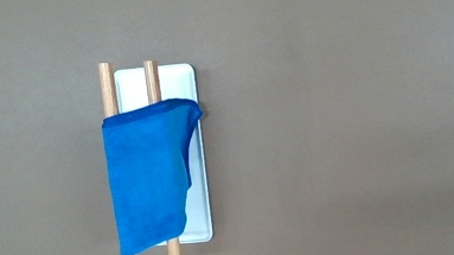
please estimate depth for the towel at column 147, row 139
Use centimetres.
49.6

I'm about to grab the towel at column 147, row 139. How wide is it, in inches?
3.6

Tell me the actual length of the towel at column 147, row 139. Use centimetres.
15.3

